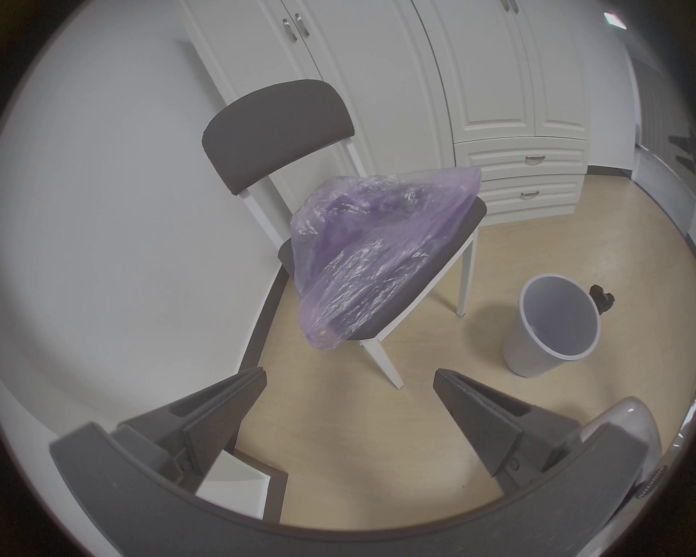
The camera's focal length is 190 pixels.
Input: Estimate depth: point (346, 128). In meters, please. A rough figure will do. Reply in plain English.
Output: In camera coordinates, point (346, 128) has a depth of 0.44 m.
Input: Give me the range from the camera to point (327, 138). In meters, please. A rough figure will do. Reply in plain English.
Output: Point (327, 138) is at a depth of 0.43 m.
Input: Looking at this photo, what's the depth of point (371, 113) in meters? A rough figure will do. Reply in plain English.
Output: The camera depth at point (371, 113) is 0.54 m.
